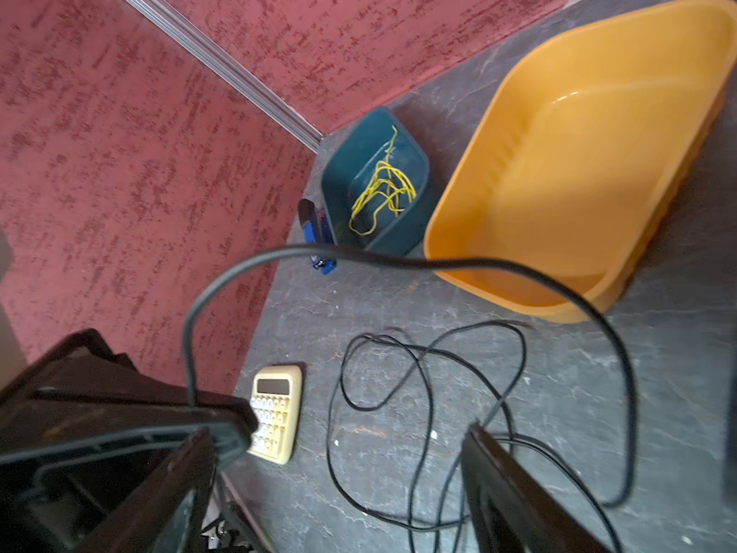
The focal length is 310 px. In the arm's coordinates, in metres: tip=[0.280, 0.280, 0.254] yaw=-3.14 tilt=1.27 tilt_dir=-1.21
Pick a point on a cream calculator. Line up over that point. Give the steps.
Cream calculator: pixel (279, 407)
Spot straight below the gripper: (583, 482)
Error right in the picture ≈ -0.356 m
Error up in the picture ≈ 0.111 m
Picture right, in the arm's axes = (cos(yaw), sin(yaw)) = (cos(-3.14), sin(-3.14)) = (-1.000, -0.002)
Picture up, in the arm's axes = (-sin(yaw), cos(yaw)) = (0.002, -1.000)
Move = error right × picture right + error up × picture up = -0.356 × (-1.000, -0.002) + 0.111 × (0.002, -1.000) = (0.356, -0.110) m
Goal = tip + move = (0.280, 0.280) + (0.356, -0.110) = (0.636, 0.170) m
Distance to move = √(0.356² + (-0.110)²) = 0.373 m
Lined up to begin with (within 0.02 m)? 0.373 ≥ 0.02, so no
